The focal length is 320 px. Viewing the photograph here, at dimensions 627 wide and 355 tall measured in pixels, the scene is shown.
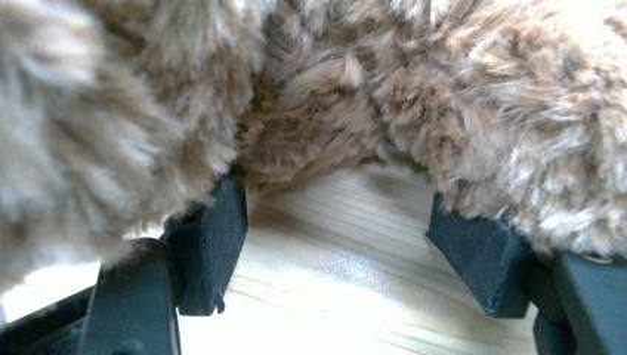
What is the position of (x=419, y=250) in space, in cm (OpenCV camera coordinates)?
(3.6, 2.5, 10.8)

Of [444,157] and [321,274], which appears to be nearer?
[444,157]

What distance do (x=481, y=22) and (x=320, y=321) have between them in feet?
0.29

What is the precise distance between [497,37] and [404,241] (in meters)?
0.07

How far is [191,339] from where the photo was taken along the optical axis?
10.0 centimetres

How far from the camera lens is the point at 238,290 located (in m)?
0.10

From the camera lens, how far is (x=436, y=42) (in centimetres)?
6.2

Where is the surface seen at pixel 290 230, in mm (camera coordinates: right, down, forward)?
(-8, 18, 112)

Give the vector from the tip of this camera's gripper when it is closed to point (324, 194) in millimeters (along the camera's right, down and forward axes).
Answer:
(-5, 0, 5)

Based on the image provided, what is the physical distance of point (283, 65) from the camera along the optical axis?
0.07 m

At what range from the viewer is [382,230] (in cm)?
11.1

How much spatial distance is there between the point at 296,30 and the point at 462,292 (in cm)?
9.2

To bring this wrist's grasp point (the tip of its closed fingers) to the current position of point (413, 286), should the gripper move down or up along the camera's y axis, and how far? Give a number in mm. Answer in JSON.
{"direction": "down", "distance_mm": 29}

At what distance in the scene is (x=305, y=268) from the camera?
0.11 metres

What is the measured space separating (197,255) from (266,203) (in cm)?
5.2

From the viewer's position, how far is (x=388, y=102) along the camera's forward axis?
0.240ft

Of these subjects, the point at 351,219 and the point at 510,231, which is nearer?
the point at 510,231

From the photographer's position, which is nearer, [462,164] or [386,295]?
[462,164]

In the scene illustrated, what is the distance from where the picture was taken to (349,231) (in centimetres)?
11.1

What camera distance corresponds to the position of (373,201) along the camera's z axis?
0.377 feet

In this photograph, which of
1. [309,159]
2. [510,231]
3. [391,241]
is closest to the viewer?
[510,231]

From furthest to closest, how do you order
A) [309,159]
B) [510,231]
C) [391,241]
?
1. [391,241]
2. [309,159]
3. [510,231]

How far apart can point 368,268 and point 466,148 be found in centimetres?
5.5

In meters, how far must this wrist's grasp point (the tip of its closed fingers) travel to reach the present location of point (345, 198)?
0.005

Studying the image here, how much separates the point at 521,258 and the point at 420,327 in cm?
4.8

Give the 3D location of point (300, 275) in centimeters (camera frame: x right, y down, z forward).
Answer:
(-0.4, 3.3, 10.6)

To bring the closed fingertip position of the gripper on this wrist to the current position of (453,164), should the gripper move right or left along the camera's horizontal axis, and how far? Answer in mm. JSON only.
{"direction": "right", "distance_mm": 20}
